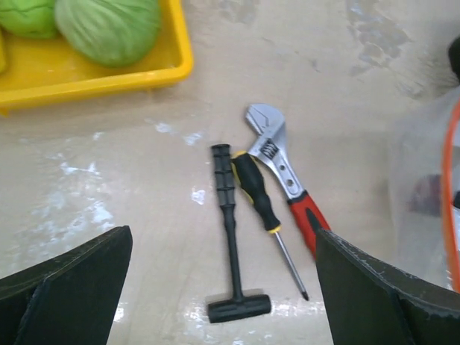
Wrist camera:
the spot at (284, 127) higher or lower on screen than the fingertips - higher
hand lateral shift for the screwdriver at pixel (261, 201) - right 34 mm
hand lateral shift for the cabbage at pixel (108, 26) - left 113 mm
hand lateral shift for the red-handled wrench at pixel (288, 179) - right 69 mm
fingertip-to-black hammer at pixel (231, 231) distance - 228 mm
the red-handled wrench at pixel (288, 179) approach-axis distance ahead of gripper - 186 mm
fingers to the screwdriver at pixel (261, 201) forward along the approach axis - 151 mm
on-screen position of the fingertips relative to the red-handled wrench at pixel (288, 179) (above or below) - below
